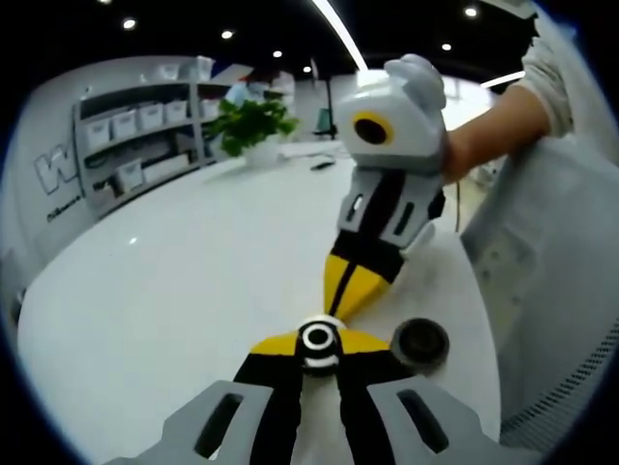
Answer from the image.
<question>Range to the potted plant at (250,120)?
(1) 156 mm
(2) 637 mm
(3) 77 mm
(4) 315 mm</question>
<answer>2</answer>
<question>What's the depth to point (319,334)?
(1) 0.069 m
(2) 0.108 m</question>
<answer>2</answer>
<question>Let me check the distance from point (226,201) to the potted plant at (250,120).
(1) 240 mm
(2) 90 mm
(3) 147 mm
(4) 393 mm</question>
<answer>4</answer>
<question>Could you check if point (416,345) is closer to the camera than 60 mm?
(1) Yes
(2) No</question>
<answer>2</answer>
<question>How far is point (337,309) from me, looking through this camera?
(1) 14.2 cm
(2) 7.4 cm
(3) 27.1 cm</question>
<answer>1</answer>
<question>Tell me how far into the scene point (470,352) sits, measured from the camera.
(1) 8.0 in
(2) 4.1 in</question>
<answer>2</answer>
